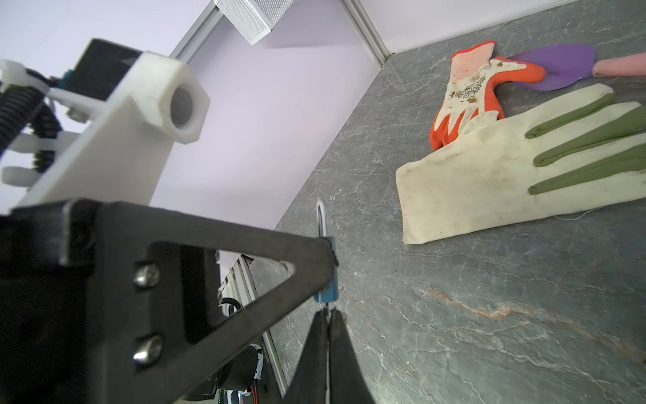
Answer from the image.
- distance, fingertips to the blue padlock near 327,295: 1.3 cm
